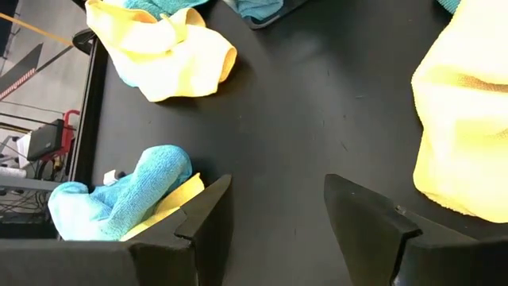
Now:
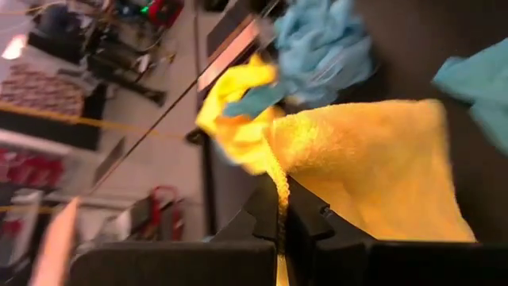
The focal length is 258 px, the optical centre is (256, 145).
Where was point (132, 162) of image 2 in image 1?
[48, 78]
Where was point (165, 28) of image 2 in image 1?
out of view
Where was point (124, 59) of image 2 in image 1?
out of view
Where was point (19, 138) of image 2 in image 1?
out of view
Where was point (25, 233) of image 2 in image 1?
out of view
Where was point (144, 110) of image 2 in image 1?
[71, 18]
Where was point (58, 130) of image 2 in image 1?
out of view
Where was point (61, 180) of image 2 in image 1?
out of view
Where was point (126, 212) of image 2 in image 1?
[29, 135]
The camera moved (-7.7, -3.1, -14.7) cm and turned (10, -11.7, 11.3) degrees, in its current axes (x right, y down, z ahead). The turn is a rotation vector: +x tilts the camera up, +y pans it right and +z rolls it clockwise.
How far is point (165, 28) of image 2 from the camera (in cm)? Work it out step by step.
In image 1: out of view, so can't triangulate
Depth: about 424.3 cm
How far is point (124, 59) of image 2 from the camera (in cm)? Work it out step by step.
In image 1: out of view, so can't triangulate
Depth: about 412.6 cm
